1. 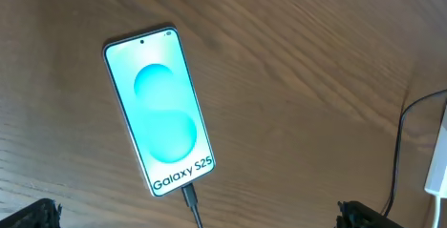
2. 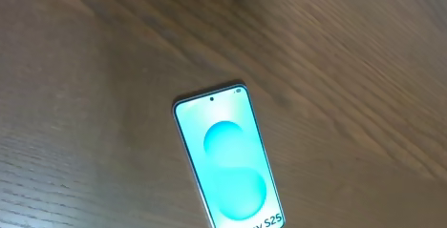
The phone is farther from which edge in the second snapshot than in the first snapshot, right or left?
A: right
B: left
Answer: B: left
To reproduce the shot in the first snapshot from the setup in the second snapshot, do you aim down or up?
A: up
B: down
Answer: B: down
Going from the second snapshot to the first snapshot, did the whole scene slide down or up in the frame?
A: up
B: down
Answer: A: up
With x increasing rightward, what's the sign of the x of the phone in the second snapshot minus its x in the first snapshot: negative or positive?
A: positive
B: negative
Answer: A: positive
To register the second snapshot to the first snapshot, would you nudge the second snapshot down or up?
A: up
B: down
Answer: A: up
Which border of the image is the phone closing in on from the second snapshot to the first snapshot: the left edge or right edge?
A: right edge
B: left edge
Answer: B: left edge
